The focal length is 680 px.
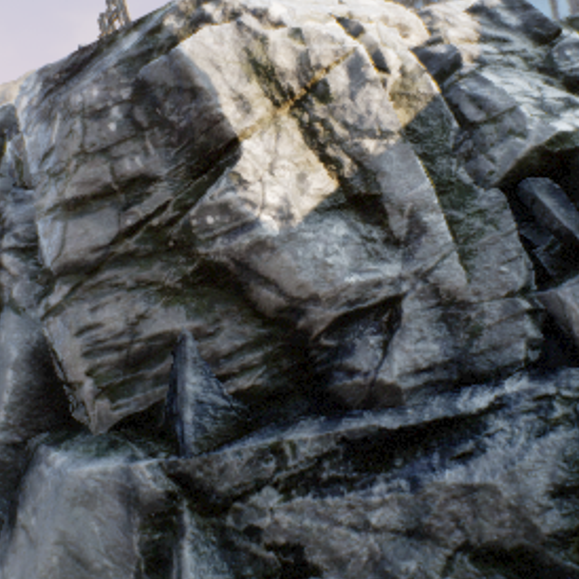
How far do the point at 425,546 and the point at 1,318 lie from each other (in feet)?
16.2

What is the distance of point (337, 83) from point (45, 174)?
3383mm

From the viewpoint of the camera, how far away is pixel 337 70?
652cm

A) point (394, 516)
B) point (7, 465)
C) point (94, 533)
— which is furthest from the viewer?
point (7, 465)

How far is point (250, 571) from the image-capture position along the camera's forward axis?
20.6 ft

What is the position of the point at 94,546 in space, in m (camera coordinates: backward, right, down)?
(-6.47, -1.78, 2.26)

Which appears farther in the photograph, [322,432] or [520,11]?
[520,11]

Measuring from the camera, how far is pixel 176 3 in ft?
22.3

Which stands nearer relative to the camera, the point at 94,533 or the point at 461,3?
the point at 94,533

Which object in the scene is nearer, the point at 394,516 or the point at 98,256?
the point at 394,516

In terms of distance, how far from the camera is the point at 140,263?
683 centimetres

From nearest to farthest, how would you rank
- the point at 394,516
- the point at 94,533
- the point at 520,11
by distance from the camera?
1. the point at 394,516
2. the point at 94,533
3. the point at 520,11

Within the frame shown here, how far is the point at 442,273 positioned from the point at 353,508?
2.19 metres

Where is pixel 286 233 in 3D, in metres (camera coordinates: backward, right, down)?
(-6.32, -0.04, -0.55)

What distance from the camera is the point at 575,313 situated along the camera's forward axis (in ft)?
19.8

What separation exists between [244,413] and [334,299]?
1.42m

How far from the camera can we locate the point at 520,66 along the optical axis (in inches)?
284

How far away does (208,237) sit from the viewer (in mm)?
6591

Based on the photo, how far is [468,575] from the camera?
599cm

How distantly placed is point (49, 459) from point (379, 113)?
468 cm

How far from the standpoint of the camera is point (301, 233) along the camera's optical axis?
20.8 feet

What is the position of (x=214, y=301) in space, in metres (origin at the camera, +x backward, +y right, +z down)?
(-6.71, -0.75, 0.08)

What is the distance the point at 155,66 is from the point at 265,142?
1422mm
